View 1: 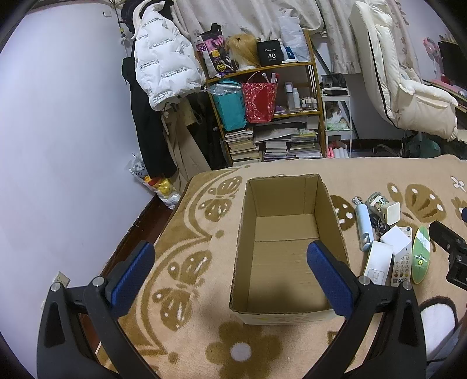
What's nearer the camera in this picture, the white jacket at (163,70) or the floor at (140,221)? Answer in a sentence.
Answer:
Pretty sure it's the white jacket.
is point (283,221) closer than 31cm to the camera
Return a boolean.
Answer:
false
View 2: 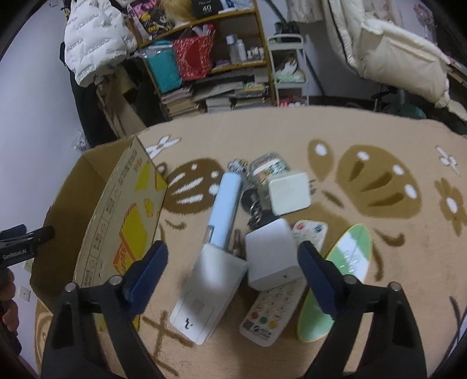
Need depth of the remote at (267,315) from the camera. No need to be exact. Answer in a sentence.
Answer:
The camera is 15cm from the remote at (267,315).
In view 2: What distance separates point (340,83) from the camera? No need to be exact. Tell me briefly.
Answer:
Close to 97cm.
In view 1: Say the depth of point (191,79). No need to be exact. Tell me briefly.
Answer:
76cm or so.
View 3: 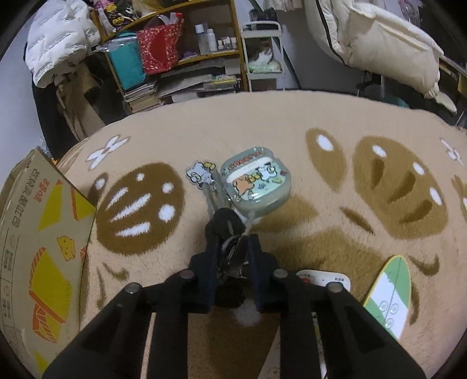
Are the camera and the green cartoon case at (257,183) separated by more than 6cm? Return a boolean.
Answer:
true
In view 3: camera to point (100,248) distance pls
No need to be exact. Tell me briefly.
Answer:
Roughly 15cm.
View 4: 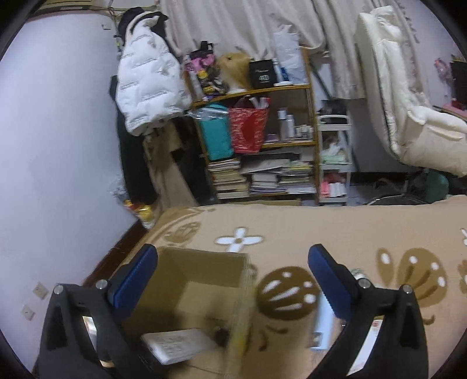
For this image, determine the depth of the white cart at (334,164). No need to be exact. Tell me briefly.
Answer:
Looks like 92cm.
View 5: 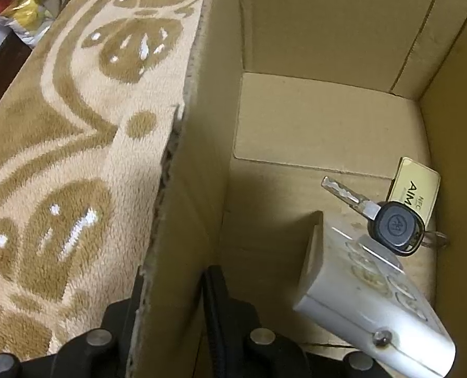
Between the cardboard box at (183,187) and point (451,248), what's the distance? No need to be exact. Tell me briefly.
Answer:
16cm or so.
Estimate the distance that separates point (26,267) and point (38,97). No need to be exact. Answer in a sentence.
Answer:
The distance is about 17cm.
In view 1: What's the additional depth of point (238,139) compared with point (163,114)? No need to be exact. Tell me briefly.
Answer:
Just about 20cm.
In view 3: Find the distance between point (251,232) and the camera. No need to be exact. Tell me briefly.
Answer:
Maybe 14cm.
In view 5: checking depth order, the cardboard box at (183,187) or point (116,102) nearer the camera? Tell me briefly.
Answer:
Going with the cardboard box at (183,187).
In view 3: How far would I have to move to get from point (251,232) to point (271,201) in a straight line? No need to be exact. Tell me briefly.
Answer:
About 3cm apart.
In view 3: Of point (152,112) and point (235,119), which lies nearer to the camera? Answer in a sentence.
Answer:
Pretty sure it's point (235,119).
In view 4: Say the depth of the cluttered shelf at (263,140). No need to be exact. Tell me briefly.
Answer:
Maybe 103cm.
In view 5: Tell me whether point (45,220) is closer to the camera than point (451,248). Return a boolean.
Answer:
false
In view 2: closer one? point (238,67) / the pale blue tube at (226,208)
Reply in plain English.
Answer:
The pale blue tube at (226,208), by the look of it.
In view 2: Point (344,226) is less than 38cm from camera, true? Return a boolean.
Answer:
true
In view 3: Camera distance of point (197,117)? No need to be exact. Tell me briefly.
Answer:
Roughly 27cm from the viewpoint.
